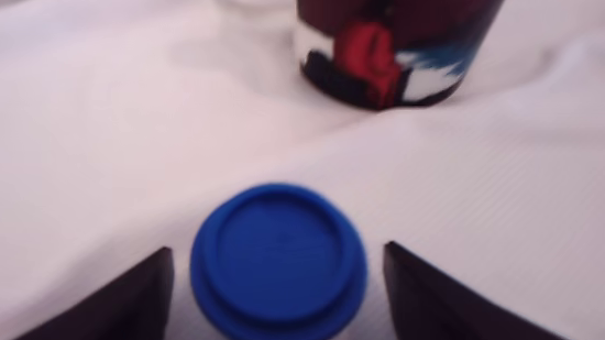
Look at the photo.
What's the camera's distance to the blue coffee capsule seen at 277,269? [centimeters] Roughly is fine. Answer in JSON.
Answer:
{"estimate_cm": 10}
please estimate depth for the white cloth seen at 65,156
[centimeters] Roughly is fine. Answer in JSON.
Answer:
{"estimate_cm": 17}
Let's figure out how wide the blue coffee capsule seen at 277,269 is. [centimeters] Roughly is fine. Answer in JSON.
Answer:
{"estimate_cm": 4}
